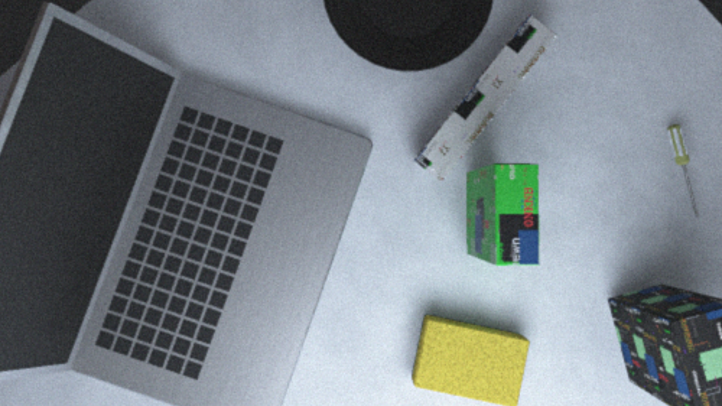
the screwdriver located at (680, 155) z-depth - 79.6 centimeters
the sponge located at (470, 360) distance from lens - 77.3 centimeters
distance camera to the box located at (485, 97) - 76.5 centimeters
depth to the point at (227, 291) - 79.3 centimeters
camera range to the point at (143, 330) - 79.2 centimeters
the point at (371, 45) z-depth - 79.6 centimeters
